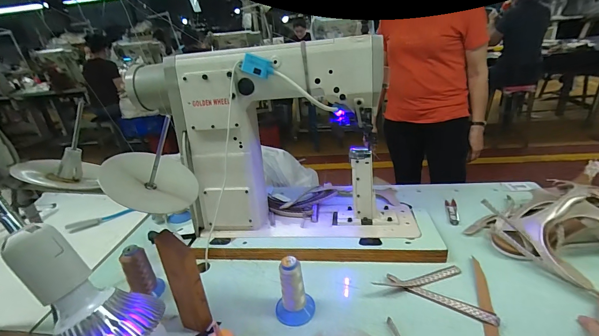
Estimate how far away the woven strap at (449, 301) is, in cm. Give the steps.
Edges: (387, 280), (500, 322)
Actual span ≈ 21.1 cm
Apparent span = √((500 - 387)² + (322 - 280)²) = 121 px
Focal length ≈ 310 px
Distance from the camera = focal length × actual span / apparent span = 310 × 21.1 / 121 = 54.1 cm
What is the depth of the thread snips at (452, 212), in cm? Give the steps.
Edges: (452, 198), (457, 225)
Actual span ≈ 6.8 cm
Apparent span = √((457 - 452)² + (225 - 198)²) = 27 px
Distance from the camera = focal length × actual span / apparent span = 310 × 6.8 / 27 = 78.1 cm
